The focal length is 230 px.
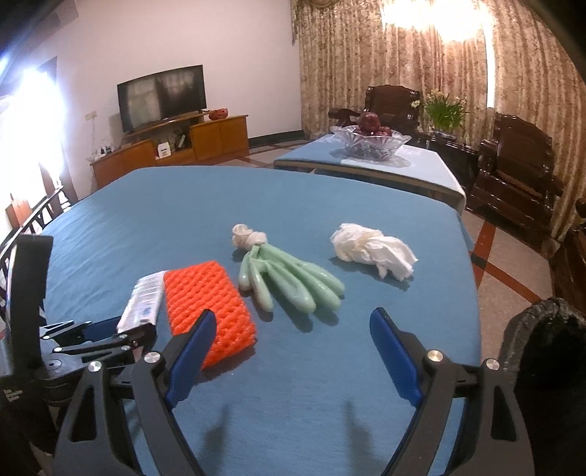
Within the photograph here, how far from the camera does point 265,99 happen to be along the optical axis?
300.7cm

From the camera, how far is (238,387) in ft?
0.488

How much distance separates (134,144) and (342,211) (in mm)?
2735

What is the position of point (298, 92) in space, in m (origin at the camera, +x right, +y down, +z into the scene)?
(0.088, -2.793, 3.301)

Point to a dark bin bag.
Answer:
(542, 330)

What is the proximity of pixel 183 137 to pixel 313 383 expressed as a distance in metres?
3.121

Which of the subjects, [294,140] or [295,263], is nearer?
[295,263]

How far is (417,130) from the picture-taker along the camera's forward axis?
2072 mm

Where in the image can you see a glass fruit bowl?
[370, 145]

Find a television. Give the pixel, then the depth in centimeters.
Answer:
(161,97), 191.5 centimeters

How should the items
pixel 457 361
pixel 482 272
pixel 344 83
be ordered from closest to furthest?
pixel 457 361, pixel 482 272, pixel 344 83

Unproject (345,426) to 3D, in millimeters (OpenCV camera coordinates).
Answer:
(37, 125, 120)

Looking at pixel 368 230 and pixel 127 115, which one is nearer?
pixel 368 230

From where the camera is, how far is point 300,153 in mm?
708

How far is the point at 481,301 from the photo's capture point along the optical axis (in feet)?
2.418

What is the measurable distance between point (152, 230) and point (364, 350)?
1.269 ft

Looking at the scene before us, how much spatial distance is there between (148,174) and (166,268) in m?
0.690

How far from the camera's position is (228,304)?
0.596 feet

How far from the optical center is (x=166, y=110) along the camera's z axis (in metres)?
2.052

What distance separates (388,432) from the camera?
110 mm
